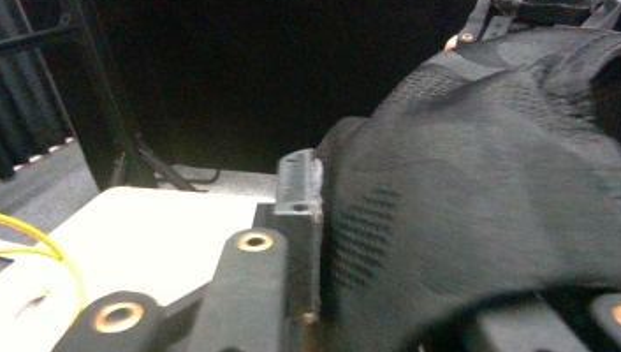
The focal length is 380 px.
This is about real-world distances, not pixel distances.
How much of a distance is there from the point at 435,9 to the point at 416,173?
1143mm

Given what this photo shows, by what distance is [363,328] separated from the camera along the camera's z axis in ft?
0.241

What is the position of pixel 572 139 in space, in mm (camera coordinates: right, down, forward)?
(46, -6, 68)

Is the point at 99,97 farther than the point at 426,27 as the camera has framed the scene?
Yes

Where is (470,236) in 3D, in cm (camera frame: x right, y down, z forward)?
(2.6, 1.0, 6.3)

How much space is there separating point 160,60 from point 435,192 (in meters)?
1.527

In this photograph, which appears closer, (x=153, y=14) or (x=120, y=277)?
(x=120, y=277)

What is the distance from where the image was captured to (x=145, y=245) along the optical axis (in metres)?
0.521

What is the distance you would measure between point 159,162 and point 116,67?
1.294ft

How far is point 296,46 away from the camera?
48.45 inches

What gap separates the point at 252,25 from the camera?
1.237 metres

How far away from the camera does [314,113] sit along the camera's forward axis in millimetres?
1339

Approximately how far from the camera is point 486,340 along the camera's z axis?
0.053m

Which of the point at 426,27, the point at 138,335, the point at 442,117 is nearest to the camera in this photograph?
the point at 138,335

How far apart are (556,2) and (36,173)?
100.42 inches

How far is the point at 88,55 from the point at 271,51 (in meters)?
0.635

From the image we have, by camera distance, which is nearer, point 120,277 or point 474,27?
point 474,27

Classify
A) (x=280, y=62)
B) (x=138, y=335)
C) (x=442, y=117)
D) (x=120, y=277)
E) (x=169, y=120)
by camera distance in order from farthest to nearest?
(x=169, y=120) → (x=280, y=62) → (x=120, y=277) → (x=442, y=117) → (x=138, y=335)

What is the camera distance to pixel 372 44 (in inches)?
45.54

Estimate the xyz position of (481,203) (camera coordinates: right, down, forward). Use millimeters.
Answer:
(29, 5, 65)

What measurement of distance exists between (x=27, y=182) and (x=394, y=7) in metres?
2.079

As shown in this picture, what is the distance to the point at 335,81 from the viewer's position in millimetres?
1256

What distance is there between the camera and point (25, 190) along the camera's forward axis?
194.9 cm
